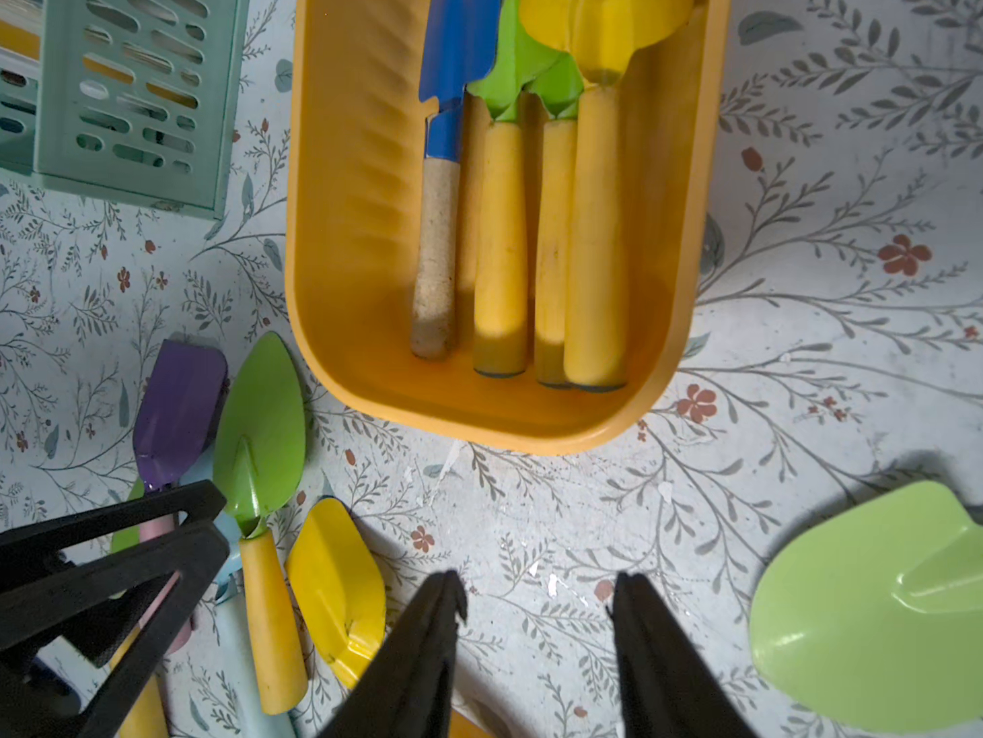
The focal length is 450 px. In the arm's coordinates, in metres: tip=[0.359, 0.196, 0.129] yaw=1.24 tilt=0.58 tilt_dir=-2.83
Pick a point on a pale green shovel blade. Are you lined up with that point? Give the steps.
Pale green shovel blade: at (903, 631)
Where the gripper would land: (639, 456)
Error right in the picture: about 0.100 m
Error up in the picture: about -0.050 m
Picture right, in the arm's axes = (cos(yaw), sin(yaw)) = (cos(1.24), sin(1.24)) = (0.325, 0.946)
Picture up, in the arm's axes = (-sin(yaw), cos(yaw)) = (-0.946, 0.325)
Move = error right * picture right + error up * picture up = 0.100 * (0.325, 0.946) + (-0.050) * (-0.946, 0.325) = (0.080, 0.078) m
New position = tip + move = (0.359, 0.196) + (0.080, 0.078) = (0.439, 0.274) m
Length of the move = sqrt(0.080^2 + 0.078^2) = 0.112 m
Lined up (within 0.02 m)? 0.112 >= 0.02, so no
